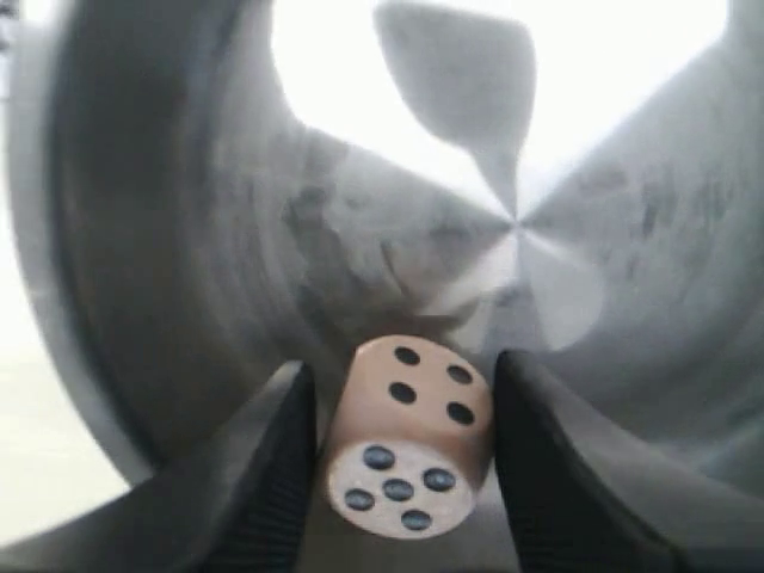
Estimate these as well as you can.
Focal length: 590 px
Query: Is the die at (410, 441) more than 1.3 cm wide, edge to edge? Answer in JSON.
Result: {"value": true}
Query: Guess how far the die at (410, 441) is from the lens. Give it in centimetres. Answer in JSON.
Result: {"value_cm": 10}
